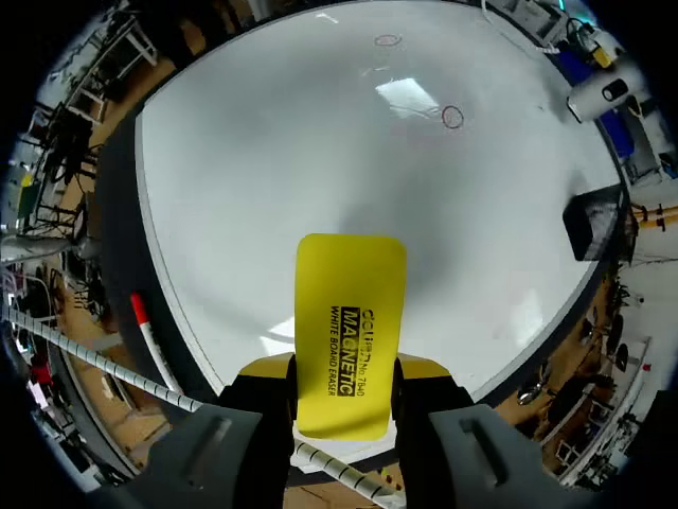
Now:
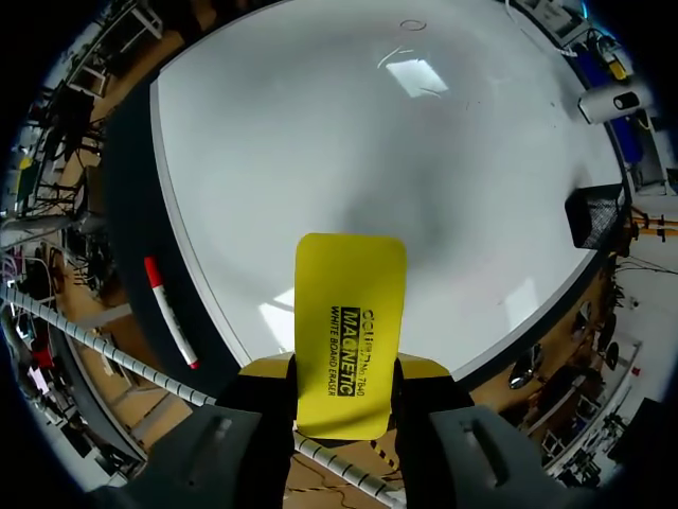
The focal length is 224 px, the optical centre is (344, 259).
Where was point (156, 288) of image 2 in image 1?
[142, 325]
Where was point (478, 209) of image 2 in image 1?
[476, 229]
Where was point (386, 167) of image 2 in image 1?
[372, 192]
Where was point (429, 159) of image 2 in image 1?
[419, 179]
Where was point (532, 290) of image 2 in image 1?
[539, 307]
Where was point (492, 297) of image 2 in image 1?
[497, 322]
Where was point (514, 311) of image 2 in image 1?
[519, 328]
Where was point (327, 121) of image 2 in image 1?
[307, 146]
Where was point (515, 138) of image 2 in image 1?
[509, 147]
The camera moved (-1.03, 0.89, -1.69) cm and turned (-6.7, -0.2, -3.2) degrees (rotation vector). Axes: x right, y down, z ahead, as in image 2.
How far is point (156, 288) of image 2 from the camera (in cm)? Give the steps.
Match in image 1: (142, 325)
Lens distortion: too large to triangulate
Estimated depth ≈ 19.0 cm
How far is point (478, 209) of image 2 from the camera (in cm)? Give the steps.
Match in image 1: (476, 229)
Lens distortion: too large to triangulate
Estimated depth ≈ 18.8 cm
